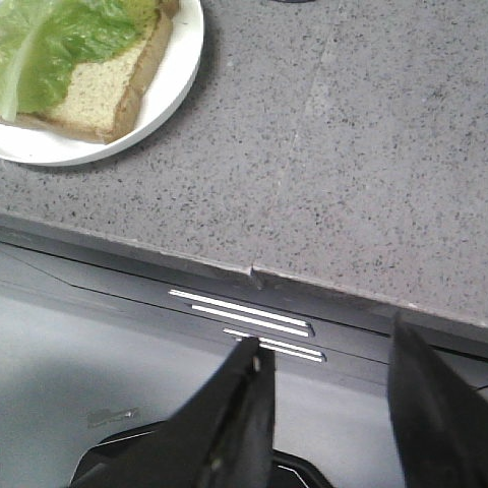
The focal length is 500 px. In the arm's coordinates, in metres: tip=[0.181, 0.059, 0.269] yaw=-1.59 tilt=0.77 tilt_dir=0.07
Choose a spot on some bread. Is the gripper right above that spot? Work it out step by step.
Bread: at (100, 107)
Going straight down, the gripper lands at: (373, 442)
Offset right in the picture ≈ -0.154 m
Offset up in the picture ≈ 0.184 m
Picture right, in the arm's axes = (cos(yaw), sin(yaw)) = (cos(-1.59), sin(-1.59)) = (-0.019, -1.000)
Picture up, in the arm's axes = (-sin(yaw), cos(yaw)) = (1.000, -0.019)
Move = offset right · picture right + offset up · picture up = -0.154 · (-0.019, -1.000) + 0.184 · (1.000, -0.019) = (0.187, 0.151) m
Target = tip + move = (0.181, 0.059) + (0.187, 0.151) = (0.368, 0.210) m
Distance to move = √(0.187² + 0.151²) = 0.240 m
Lined up (within 0.02 m)? 0.240 ≥ 0.02, so no
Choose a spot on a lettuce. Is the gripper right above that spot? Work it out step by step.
Lettuce: at (45, 36)
Going straight down, the gripper lands at: (373, 442)
Offset right in the picture ≈ -0.188 m
Offset up in the picture ≈ 0.229 m
Picture right, in the arm's axes = (cos(yaw), sin(yaw)) = (cos(-1.59), sin(-1.59)) = (-0.019, -1.000)
Picture up, in the arm's axes = (-sin(yaw), cos(yaw)) = (1.000, -0.019)
Move = offset right · picture right + offset up · picture up = -0.188 · (-0.019, -1.000) + 0.229 · (1.000, -0.019) = (0.233, 0.184) m
Target = tip + move = (0.181, 0.059) + (0.233, 0.184) = (0.414, 0.243) m
Distance to move = √(0.233² + 0.184²) = 0.297 m
Lined up (within 0.02 m)? 0.297 ≥ 0.02, so no
